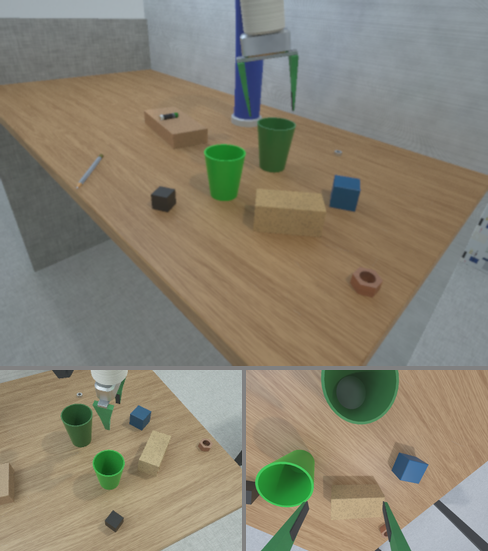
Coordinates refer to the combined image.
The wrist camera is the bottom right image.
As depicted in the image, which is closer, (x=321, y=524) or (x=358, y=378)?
(x=358, y=378)

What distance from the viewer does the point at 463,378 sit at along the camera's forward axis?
255mm

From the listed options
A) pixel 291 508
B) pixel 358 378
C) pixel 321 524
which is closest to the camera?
pixel 358 378

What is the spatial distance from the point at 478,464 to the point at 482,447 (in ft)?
0.159

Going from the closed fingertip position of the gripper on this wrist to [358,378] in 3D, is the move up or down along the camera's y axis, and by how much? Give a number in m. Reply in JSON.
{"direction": "up", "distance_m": 0.175}

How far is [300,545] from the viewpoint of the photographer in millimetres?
324

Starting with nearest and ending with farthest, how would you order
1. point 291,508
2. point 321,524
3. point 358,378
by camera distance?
point 358,378
point 291,508
point 321,524

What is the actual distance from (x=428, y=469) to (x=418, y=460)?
0.076 meters

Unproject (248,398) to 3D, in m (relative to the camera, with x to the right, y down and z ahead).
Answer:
(-0.183, -0.096, 0.188)

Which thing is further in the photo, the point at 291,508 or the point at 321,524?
the point at 321,524

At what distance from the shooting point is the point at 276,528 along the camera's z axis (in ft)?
0.948

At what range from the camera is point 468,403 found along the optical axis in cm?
27.7

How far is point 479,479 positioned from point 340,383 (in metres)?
2.099

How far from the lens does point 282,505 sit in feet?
0.581

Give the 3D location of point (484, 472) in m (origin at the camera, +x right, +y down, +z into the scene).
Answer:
(1.408, 0.139, 1.654)

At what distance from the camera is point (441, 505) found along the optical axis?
3.538 ft

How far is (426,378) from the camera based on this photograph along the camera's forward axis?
239 mm

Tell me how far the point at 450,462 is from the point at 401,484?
0.130 metres

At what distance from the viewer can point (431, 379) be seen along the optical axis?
24.2 cm

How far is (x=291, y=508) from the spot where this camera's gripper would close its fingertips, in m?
0.228

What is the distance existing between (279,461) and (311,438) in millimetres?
87

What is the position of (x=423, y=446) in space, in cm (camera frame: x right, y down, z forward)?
(12.3, -3.0, 29.3)

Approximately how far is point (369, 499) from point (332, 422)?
161 millimetres

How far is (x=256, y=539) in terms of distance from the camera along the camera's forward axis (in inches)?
51.27

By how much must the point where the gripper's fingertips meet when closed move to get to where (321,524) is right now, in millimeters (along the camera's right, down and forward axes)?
(-94, 117, 195)
